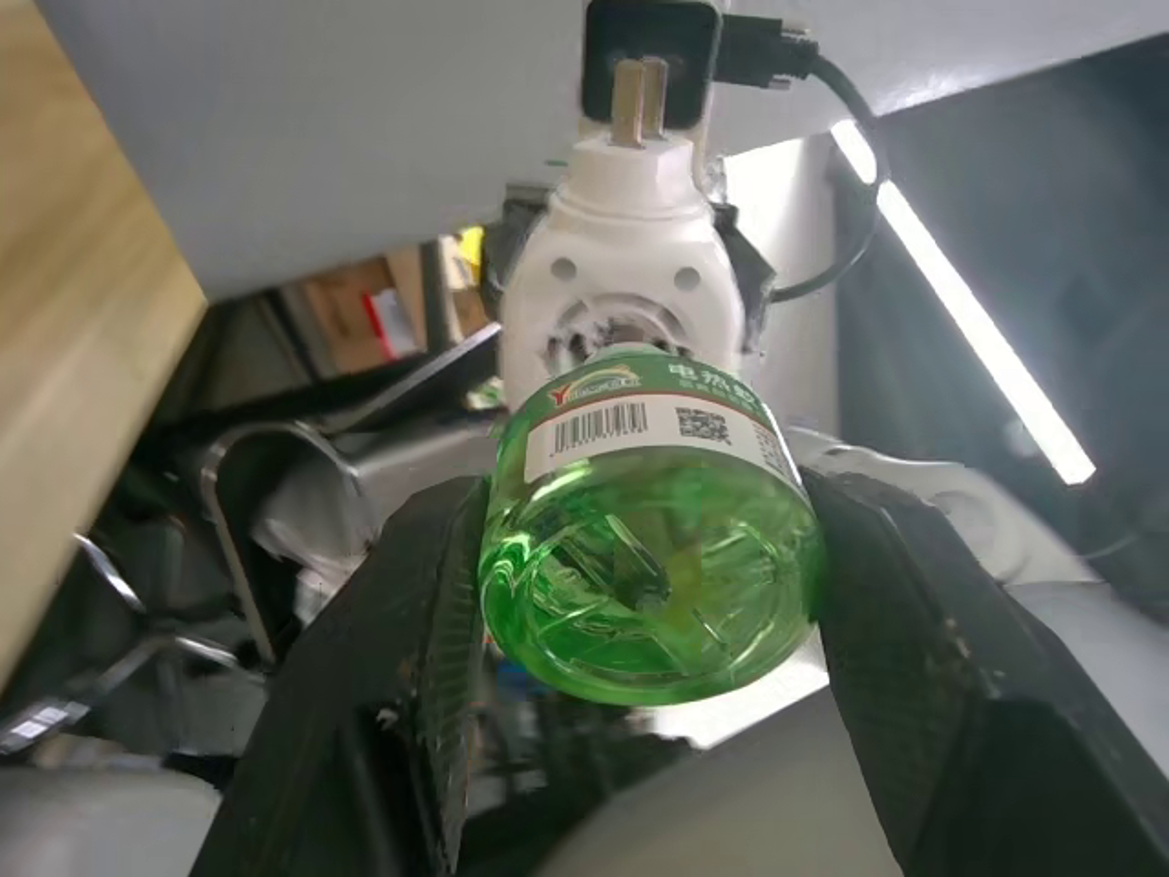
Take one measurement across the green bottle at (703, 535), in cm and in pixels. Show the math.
Physical span ≈ 4.0 cm
Opposite edges: (491, 503), (823, 554)
Span in pixels = sqrt((823 - 491)^2 + (554 - 503)^2) = 336 px
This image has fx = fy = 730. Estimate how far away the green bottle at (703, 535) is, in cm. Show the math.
Depth = focal length * physical span / span in pixels = 730 * 4.0 / 336 = 8.7 cm
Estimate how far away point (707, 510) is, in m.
0.082
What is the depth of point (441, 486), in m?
0.093
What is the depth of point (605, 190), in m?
0.144
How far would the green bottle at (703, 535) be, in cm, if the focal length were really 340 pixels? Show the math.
Depth = focal length * physical span / span in pixels = 340 * 4.0 / 336 = 4.0 cm
